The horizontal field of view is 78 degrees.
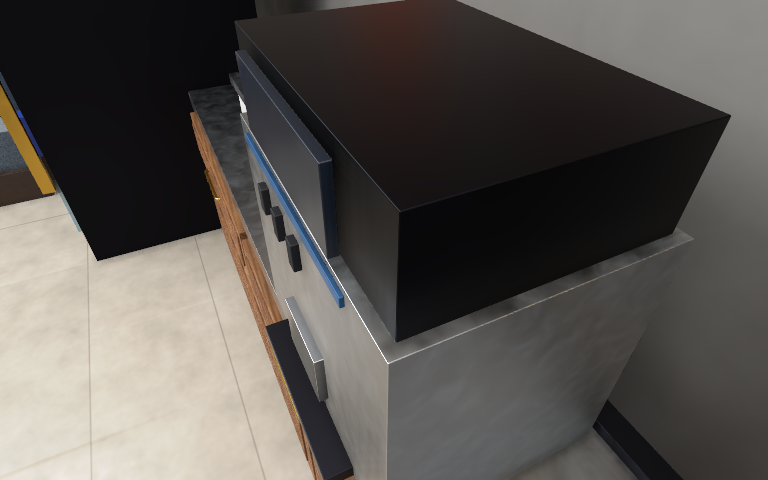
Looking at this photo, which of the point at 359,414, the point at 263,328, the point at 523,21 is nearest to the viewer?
the point at 359,414

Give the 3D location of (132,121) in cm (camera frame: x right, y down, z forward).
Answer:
(-128.3, -60.4, 243.2)

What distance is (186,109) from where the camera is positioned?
2516mm

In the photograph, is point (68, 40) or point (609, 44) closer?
point (609, 44)

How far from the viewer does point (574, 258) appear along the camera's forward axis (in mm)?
590

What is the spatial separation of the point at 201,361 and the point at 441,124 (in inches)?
81.61

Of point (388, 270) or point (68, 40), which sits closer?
point (388, 270)

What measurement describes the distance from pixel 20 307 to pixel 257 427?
60.52 inches

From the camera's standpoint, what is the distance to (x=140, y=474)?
184.8 cm

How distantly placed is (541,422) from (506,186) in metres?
0.552

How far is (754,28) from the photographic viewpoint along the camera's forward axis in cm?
82.5

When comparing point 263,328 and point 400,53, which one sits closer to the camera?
point 400,53

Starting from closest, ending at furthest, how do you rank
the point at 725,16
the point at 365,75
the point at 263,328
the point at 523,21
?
the point at 365,75 < the point at 725,16 < the point at 523,21 < the point at 263,328

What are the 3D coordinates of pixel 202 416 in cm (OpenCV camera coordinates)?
(-77.5, 75.4, 203.6)

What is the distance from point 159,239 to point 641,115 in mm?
2862

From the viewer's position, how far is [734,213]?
0.943 m

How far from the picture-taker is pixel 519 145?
0.501 m

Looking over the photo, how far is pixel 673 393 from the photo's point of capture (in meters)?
1.204

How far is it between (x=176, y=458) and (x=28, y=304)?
4.398ft

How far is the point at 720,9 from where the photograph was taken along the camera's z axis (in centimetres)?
86.4

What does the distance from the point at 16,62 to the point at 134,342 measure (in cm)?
135.8

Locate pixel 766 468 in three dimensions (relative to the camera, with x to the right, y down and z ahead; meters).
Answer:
(0.829, 0.495, 1.033)

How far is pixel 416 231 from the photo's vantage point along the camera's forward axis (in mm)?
433
